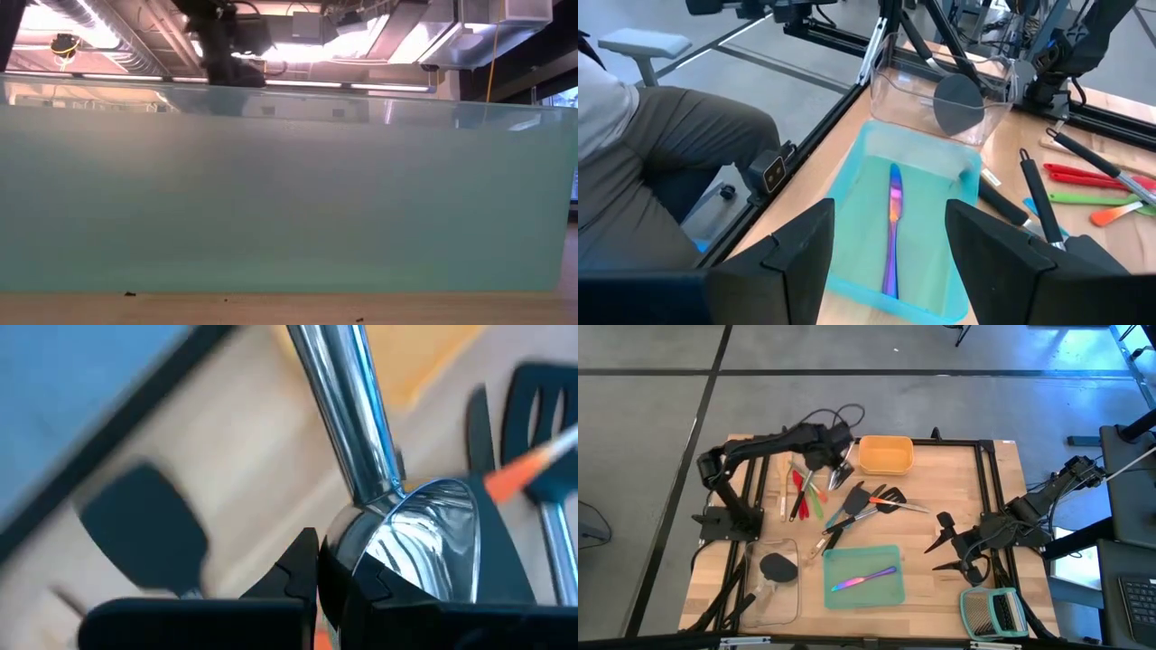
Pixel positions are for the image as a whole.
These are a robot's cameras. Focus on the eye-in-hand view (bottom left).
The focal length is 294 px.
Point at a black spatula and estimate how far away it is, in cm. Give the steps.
Pixel: (144, 532)
Edge pixels: (110, 485), (200, 593)
Apparent span = √((200 − 110)² + (593 − 485)²) = 141 px
Real span ≈ 11.9 cm
Depth = focal length × real span / apparent span = 294 × 11.9 / 141 = 24.8 cm
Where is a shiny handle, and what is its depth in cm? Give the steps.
Pixel: (344, 406)
Edge pixels: (323, 421), (381, 400)
Apparent span = √((381 − 323)² + (421 − 400)²) = 62 px
Real span ≈ 1.7 cm
Depth = focal length × real span / apparent span = 294 × 1.7 / 62 = 8.1 cm
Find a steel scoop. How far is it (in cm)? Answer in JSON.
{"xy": [415, 542], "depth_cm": 10.1}
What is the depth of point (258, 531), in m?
0.250
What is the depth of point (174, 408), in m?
0.255
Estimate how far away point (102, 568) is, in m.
0.256
